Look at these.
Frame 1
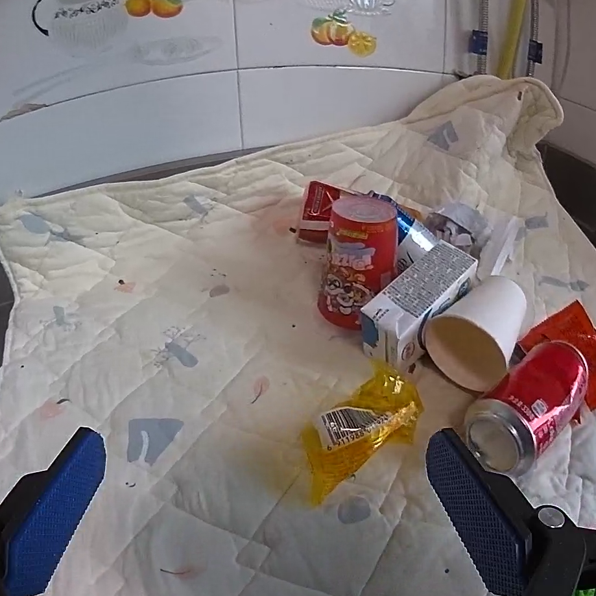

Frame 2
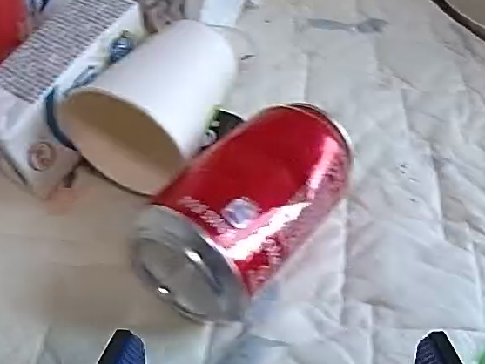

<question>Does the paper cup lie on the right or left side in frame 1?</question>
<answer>right</answer>
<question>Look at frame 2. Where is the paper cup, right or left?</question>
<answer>left</answer>
